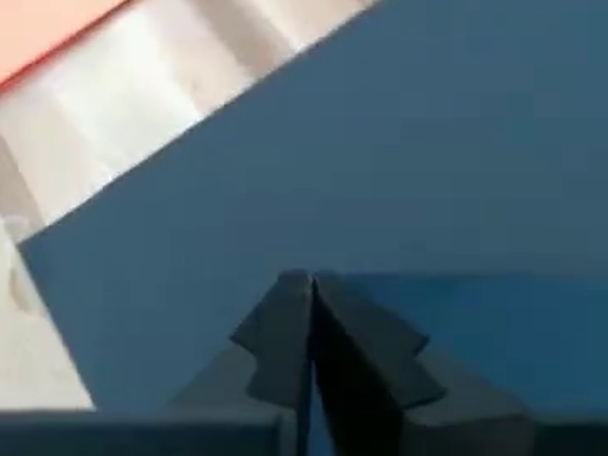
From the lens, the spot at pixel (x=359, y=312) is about 8.5cm away.
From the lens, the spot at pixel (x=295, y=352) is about 7.1cm away.
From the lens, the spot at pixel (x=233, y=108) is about 20.4cm away.
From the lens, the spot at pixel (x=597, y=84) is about 18.8cm away.
